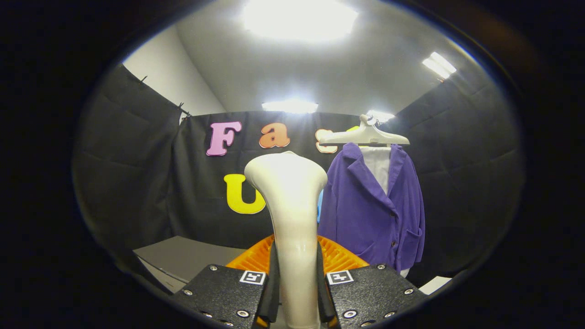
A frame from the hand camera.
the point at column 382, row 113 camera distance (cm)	292.6
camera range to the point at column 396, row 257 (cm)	34.0
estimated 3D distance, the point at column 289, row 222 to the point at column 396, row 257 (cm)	51.3
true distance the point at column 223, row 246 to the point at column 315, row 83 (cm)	260.1
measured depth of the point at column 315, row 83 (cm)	205.8
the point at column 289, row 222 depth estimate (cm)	11.5
